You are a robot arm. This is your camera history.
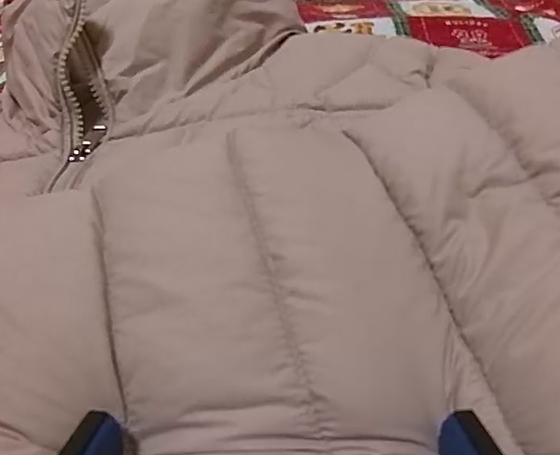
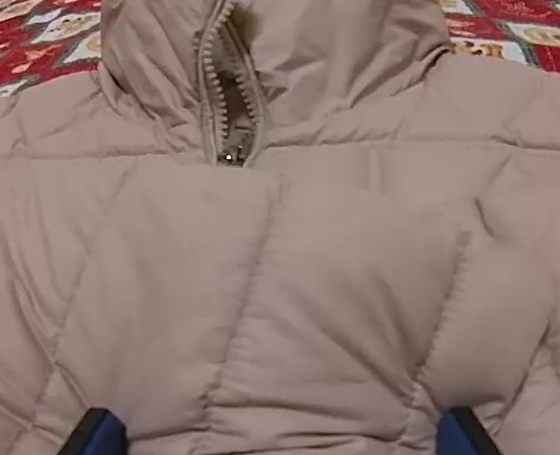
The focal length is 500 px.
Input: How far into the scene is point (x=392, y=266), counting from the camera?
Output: 11.2 centimeters.
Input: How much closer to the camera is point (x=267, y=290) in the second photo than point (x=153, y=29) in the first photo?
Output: 13.6 centimeters.
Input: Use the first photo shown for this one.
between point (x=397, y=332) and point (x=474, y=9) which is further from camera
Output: Point (x=474, y=9).
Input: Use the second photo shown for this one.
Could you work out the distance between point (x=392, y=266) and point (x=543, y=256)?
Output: 4.2 centimeters.
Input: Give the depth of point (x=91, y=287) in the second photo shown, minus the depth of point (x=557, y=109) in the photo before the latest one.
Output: -2.9 centimeters.
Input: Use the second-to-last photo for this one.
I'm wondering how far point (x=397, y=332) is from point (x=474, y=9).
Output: 38.7 centimeters.
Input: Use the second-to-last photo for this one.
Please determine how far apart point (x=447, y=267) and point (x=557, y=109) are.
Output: 7.5 centimeters.
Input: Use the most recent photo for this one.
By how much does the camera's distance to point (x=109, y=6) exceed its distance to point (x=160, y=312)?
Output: 13.9 centimeters.
